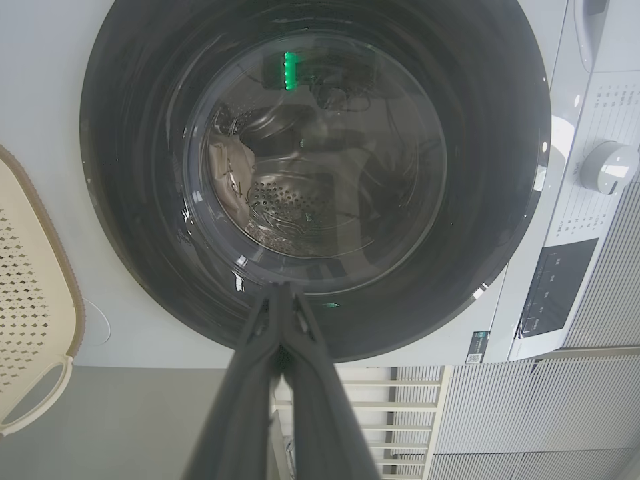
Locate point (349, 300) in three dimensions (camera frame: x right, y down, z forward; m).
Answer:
(0.039, 0.082, 0.441)

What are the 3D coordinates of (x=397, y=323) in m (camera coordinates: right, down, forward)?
(0.101, 0.110, 0.431)

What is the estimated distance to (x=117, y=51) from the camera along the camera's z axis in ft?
0.959

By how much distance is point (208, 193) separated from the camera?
1.324ft

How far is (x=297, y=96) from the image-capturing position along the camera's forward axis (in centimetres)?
36.8

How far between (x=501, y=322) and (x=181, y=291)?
447mm

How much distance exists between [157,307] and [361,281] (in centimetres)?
30.5

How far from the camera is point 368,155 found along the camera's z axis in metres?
0.392

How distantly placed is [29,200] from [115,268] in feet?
0.438

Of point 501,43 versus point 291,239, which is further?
point 291,239

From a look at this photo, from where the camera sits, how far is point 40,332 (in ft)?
1.318

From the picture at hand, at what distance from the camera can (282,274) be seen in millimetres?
451

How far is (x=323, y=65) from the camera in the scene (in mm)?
350

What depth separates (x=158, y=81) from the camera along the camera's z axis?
1.020ft

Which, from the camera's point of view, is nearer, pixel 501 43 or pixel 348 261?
pixel 501 43

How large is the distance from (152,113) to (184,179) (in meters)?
0.080

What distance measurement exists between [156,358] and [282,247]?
0.299 metres

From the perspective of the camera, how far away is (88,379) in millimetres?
589

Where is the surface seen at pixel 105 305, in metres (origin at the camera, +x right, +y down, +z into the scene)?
(-0.330, 0.100, 0.463)

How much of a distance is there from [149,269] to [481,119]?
0.406 m

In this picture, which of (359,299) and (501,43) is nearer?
(501,43)
